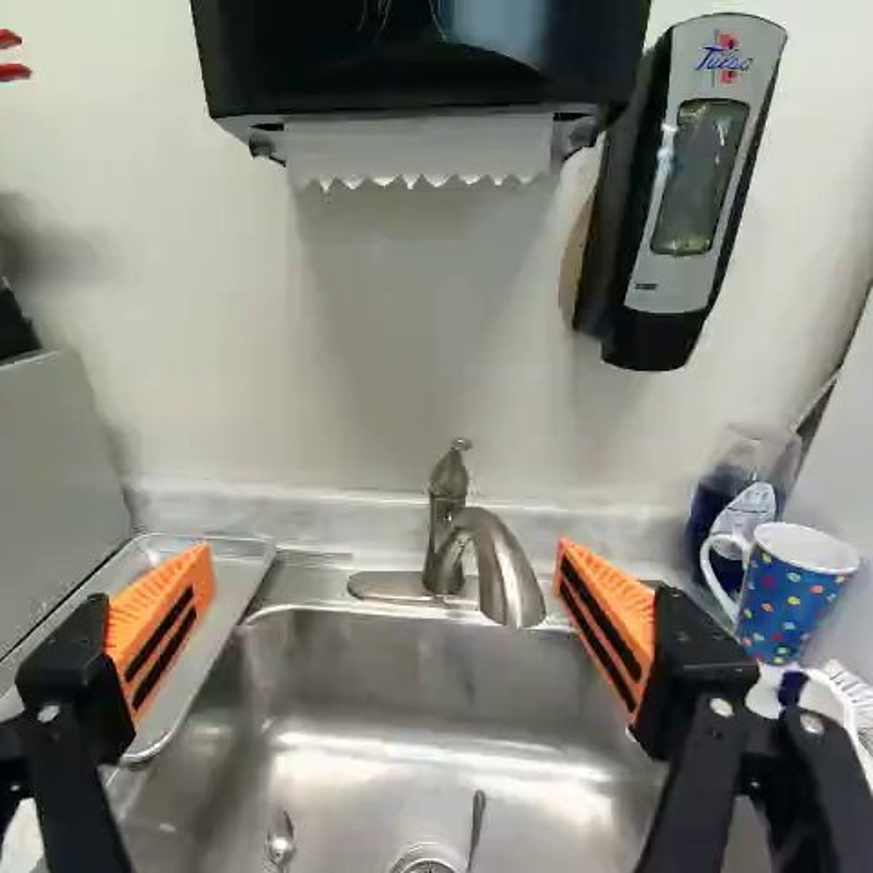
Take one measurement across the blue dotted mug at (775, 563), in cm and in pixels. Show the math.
Actual size: about 13.2 cm
Edges: (734, 622), (802, 525)
Size in the image = sqrt((802 - 734)^2 + (622 - 525)^2) = 118 px
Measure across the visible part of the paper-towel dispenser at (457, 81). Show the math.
Actual size: about 28.8 cm
Edges: (204, 81), (632, 81)
Size in the image = 632 - 204 = 428 px
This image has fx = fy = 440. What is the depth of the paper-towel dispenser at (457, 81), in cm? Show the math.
Distance from the camera = focal length * actual size / size in the image = 440 * 28.8 / 428 = 29.6 cm
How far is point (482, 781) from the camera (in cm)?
56.9
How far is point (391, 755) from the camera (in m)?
0.593
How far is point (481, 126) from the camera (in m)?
0.306
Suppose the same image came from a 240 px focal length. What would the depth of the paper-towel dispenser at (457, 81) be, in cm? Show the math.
Distance from the camera = focal length * actual size / size in the image = 240 * 28.8 / 428 = 16.1 cm
